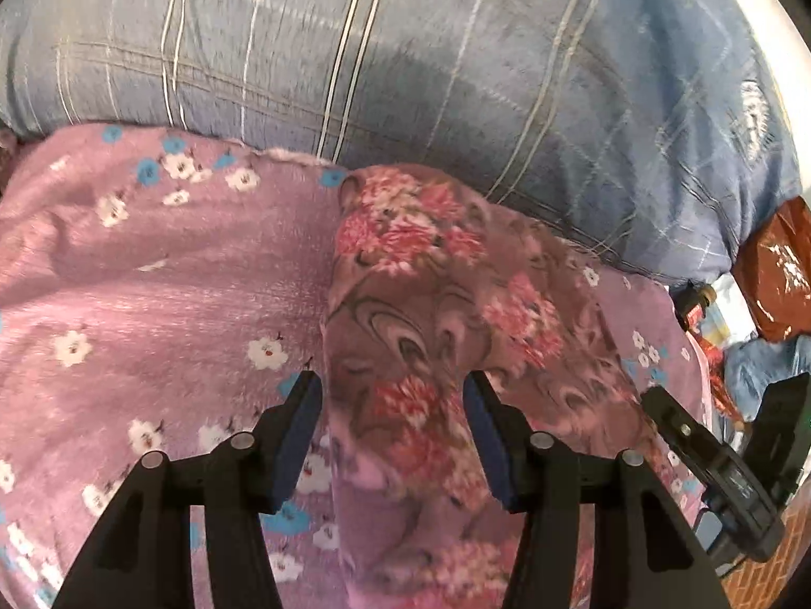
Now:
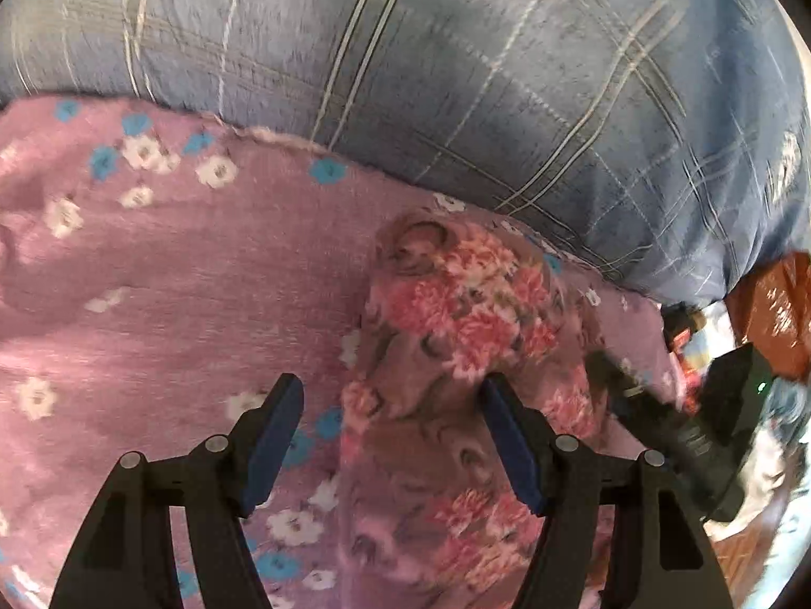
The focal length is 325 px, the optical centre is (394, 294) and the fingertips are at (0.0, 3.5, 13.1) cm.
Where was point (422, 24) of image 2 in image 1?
[392, 48]
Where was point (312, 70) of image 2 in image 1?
[313, 95]
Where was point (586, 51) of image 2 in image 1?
[527, 46]
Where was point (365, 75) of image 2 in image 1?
[354, 94]
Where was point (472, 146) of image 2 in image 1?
[449, 144]
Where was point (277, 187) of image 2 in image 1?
[293, 191]
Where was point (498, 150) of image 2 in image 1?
[471, 144]
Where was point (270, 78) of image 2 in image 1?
[282, 104]
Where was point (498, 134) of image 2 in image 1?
[468, 130]
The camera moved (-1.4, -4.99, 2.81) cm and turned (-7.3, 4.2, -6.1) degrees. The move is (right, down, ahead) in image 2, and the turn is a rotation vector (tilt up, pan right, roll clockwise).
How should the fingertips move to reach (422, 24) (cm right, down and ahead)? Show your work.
In image 1: (392, 48)
Lens distortion: significant, but it mostly cancels in the depth
Corrected for the turn = (392, 48) rotated by (7.3, -4.2, 6.1) degrees = (398, -24)
Parallax in y = -24 - 24 = -48 px
Pixels from centre = -24 - 294 = -318 px
Depth = (focal length * move down - pixels from centre * move ahead) / parallax = (325 * (-4.99) - (-318) * 2.81) / (-48) = (-1621.75 - (-893.58)) / (-48) = -728.17 / (-48) = 15.2 cm
Right of the camera: about 1.8 cm
Down from the camera: about -17.0 cm
From the fingertips = (right, down, depth) - fingertips = (1.8, -17.0, 15.2) - (0.0, 3.5, 13.1) = (1.8, -20.5, 2.1) cm
Is that point where the fingertips would close? no
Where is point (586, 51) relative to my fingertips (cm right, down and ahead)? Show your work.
In image 1: (527, 46)
Lens distortion: significant, but it mostly cancels in the depth
Corrected for the turn = (527, 46) rotated by (7.3, -4.2, 6.1) degrees = (542, -1)
Parallax in y = -1 - 51 = -52 px
Pixels from centre = -1 - 294 = -295 px
Depth = (focal length * move down - pixels from centre * move ahead) / parallax = (325 * (-4.99) - (-295) * 2.81) / (-52) = (-1621.75 - (-828.95)) / (-52) = -792.8 / (-52) = 15.2 cm
Right of the camera: about 13.8 cm
Down from the camera: about -17.3 cm
From the fingertips = (right, down, depth) - fingertips = (13.8, -17.3, 15.2) - (0.0, 3.5, 13.1) = (13.8, -20.8, 2.1) cm
Is that point where the fingertips would close? no
